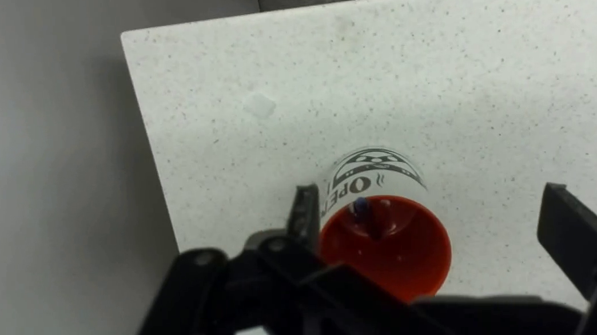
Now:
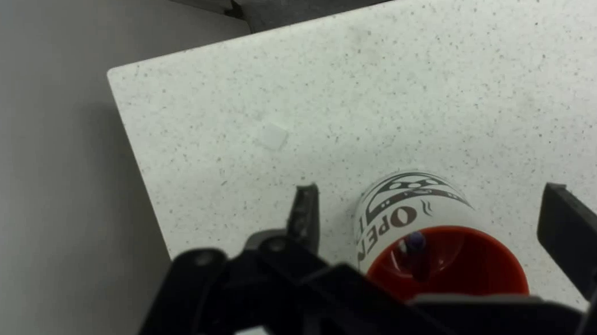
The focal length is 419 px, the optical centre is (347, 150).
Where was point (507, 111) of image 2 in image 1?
[466, 104]
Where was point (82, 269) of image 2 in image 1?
[87, 203]
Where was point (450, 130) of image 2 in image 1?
[415, 116]
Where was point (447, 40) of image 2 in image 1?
[420, 37]
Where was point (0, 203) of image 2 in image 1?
[22, 139]
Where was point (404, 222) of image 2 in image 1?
[359, 189]
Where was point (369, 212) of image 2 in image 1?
[336, 178]
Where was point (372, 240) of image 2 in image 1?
[333, 201]
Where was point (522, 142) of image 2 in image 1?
[476, 132]
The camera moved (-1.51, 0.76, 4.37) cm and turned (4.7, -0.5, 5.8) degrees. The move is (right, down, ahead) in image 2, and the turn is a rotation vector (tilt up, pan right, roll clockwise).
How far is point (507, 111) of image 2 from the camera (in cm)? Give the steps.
Same point in image 1: (466, 104)
Lens distortion: small
Corrected for the turn = (466, 104) rotated by (-4.7, 0.5, -5.8) degrees = (466, 127)
Parallax in x = 466 − 507 = -41 px
Pixels from centre = 466 − 347 = 119 px
Depth = (focal length × move right − pixels from centre × move ahead) ÷ parallax = (419 × (-1.51) − 119 × 4.37) ÷ (-41) = (-632.69 − 520.03) ÷ (-41) = -1152.72 ÷ (-41) = 28.1 cm
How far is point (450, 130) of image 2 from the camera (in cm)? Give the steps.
Same point in image 1: (415, 116)
Lens distortion: small
Corrected for the turn = (415, 116) rotated by (-4.7, 0.5, -5.8) degrees = (416, 144)
Parallax in x = 416 − 450 = -34 px
Pixels from centre = 416 − 347 = 69 px
Depth = (focal length × move right − pixels from centre × move ahead) ÷ parallax = (419 × (-1.51) − 69 × 4.37) ÷ (-34) = (-632.69 − 301.53) ÷ (-34) = -934.22 ÷ (-34) = 27.5 cm
